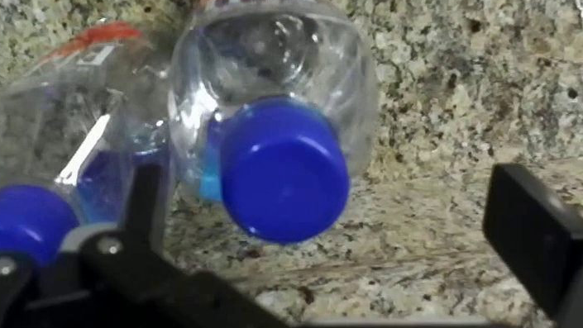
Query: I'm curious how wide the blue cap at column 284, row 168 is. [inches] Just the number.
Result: 1.1
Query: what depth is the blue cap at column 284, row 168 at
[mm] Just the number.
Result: 136
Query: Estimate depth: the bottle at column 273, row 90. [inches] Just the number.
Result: 6.7
